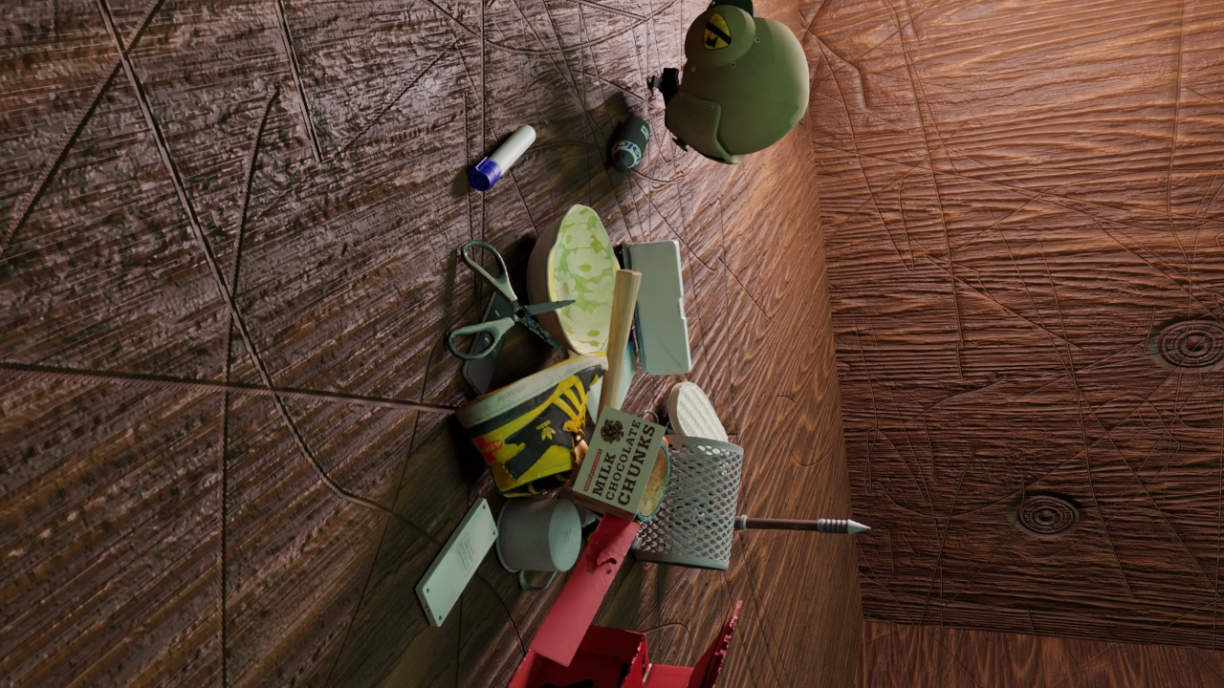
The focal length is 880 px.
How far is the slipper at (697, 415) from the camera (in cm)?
154.5
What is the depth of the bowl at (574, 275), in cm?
108.6
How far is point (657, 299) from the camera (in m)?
1.263
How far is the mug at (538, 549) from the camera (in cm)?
98.8
